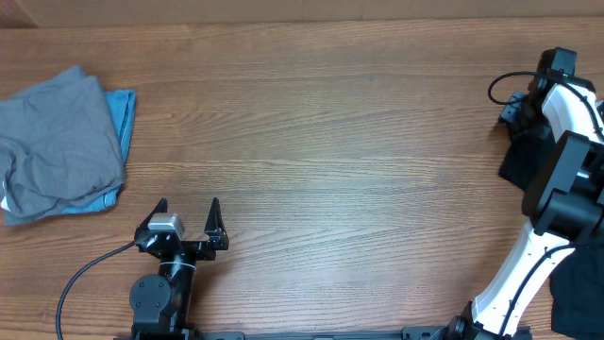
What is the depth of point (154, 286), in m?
0.593
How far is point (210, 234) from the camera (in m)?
0.696
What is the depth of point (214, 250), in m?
0.736
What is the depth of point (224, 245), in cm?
72.1
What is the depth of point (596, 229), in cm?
56.0
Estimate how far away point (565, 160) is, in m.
0.550
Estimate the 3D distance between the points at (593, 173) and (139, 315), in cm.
64.1
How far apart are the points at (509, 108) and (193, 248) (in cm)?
69.1
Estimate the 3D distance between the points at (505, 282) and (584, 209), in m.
0.155
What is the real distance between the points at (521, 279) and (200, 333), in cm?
50.4
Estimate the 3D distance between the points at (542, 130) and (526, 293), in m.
0.396
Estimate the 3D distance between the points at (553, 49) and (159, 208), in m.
0.774
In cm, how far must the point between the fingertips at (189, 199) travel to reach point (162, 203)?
4.8
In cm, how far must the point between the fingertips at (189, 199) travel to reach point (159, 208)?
5.3
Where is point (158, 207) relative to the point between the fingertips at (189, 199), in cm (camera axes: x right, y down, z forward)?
-5.0, 1.2, -1.3
